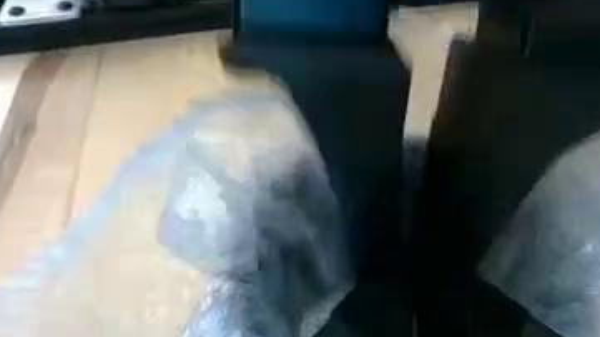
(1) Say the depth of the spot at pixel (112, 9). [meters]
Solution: ~0.34 meters.
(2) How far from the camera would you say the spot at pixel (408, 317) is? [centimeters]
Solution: ~7 centimeters.
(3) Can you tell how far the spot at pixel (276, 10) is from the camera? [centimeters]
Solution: ~8 centimeters.
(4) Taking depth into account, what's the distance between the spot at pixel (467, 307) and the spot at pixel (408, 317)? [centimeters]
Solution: ~1 centimeter.
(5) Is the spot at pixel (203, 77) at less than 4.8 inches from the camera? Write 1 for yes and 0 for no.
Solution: 0
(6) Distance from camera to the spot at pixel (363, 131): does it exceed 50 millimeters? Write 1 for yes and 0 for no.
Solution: 1
